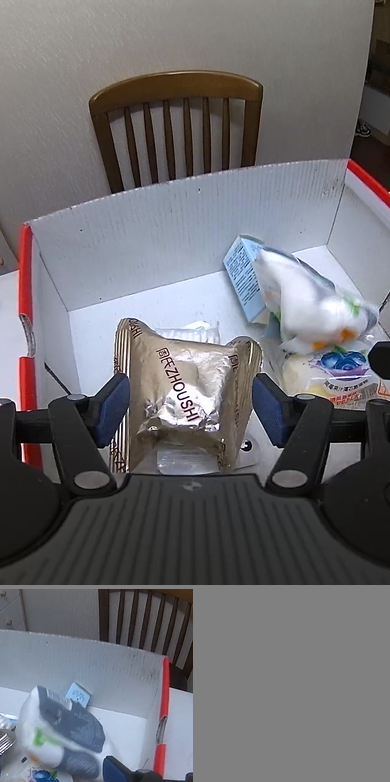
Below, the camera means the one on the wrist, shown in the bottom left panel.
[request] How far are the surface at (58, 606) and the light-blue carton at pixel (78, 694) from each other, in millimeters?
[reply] ~804 mm
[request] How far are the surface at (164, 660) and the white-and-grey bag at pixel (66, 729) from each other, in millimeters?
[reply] ~129 mm
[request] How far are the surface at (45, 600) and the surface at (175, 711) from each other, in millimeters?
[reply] ~852 mm
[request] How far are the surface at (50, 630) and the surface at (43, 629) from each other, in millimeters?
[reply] ~36 mm
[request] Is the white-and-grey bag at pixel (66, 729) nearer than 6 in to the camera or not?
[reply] No
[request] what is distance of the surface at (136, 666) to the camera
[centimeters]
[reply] ~26.9 cm
